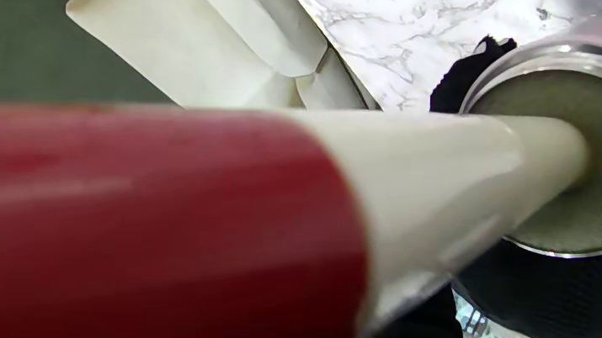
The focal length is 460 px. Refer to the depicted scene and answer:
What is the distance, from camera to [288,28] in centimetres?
73.2

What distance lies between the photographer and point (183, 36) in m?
0.641

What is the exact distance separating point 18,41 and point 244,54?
12.67 inches

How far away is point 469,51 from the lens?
1.492 ft

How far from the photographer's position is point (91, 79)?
22.59 inches

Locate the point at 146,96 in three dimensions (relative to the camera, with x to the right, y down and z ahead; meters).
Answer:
(-0.221, -0.104, 0.646)

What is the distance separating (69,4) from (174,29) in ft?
0.476

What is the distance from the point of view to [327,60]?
2.732 ft

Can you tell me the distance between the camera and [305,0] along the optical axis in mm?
540

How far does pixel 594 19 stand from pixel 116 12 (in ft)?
1.677

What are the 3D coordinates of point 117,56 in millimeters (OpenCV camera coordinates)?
(-242, -148, 590)

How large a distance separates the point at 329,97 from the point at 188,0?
33.7cm

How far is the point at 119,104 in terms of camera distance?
616mm

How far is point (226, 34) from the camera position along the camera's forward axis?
68.6 cm

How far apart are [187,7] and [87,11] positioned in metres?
0.138

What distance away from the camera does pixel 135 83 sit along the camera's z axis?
626 mm

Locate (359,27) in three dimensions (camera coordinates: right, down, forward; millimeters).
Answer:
(69, -167, 531)

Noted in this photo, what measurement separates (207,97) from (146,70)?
11.5cm
